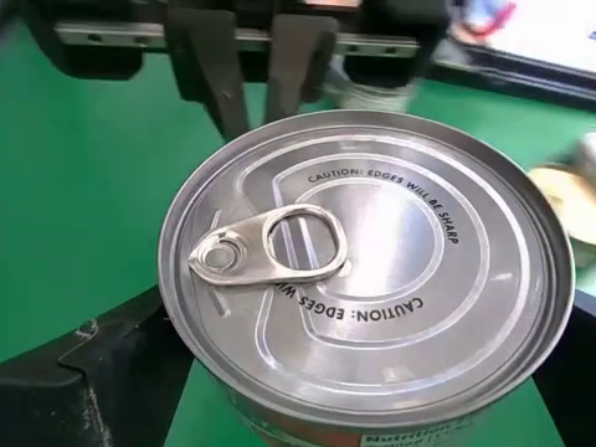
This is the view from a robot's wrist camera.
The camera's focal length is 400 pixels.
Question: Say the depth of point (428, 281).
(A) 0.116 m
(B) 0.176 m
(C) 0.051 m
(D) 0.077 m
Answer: (D)

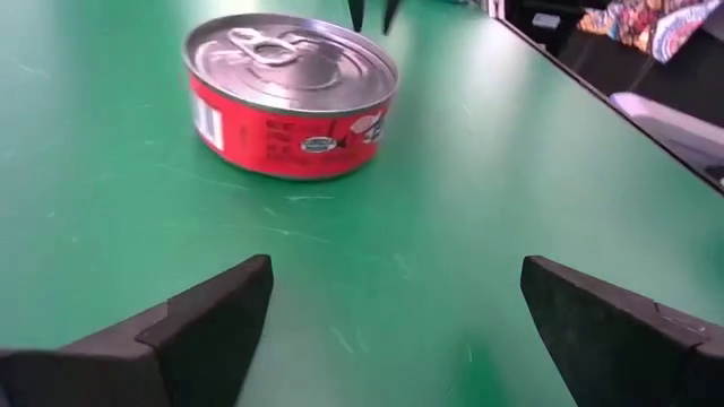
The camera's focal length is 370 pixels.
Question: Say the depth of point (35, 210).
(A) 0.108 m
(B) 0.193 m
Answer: (A)

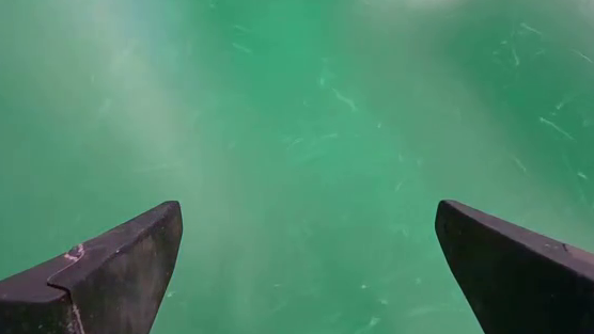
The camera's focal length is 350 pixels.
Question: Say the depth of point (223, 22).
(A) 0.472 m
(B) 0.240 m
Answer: (B)

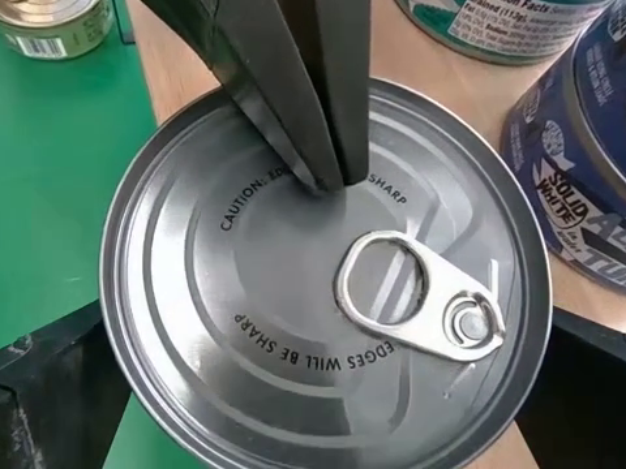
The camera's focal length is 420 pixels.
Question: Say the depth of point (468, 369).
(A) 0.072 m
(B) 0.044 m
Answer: (A)

